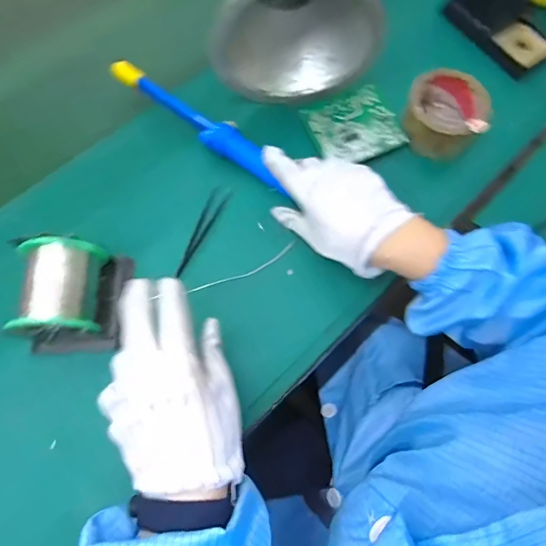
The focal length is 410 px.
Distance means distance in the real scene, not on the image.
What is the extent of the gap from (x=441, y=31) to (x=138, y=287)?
0.551m

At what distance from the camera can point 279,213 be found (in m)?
0.433

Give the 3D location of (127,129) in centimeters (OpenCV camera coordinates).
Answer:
(-18.0, -17.8, 51.6)

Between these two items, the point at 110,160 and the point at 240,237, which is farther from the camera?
the point at 110,160

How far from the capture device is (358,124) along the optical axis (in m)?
0.465

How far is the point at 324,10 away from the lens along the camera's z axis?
17.47 inches

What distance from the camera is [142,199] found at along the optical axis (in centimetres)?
52.7

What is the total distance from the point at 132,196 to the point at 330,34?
30.3cm

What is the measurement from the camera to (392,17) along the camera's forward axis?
604mm

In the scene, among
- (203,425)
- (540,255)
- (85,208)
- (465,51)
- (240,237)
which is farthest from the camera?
(465,51)

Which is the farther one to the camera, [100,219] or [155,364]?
[100,219]

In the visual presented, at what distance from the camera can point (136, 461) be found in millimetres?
284

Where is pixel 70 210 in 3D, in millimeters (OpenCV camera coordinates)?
(-237, -73, 492)

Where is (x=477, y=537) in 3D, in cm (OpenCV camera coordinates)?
(10.7, 13.9, 20.8)

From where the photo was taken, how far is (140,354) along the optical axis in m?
0.301

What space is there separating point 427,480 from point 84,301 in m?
0.305

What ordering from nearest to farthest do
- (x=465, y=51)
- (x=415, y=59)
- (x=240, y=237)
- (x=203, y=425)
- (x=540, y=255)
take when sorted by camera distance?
(x=203, y=425) → (x=540, y=255) → (x=240, y=237) → (x=465, y=51) → (x=415, y=59)

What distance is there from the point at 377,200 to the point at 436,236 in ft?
0.206

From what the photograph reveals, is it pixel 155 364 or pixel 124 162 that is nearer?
pixel 155 364

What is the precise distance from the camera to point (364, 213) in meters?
0.362

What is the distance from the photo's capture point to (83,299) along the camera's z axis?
0.359 meters

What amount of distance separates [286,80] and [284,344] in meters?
0.310

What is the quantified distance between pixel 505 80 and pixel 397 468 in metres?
0.507
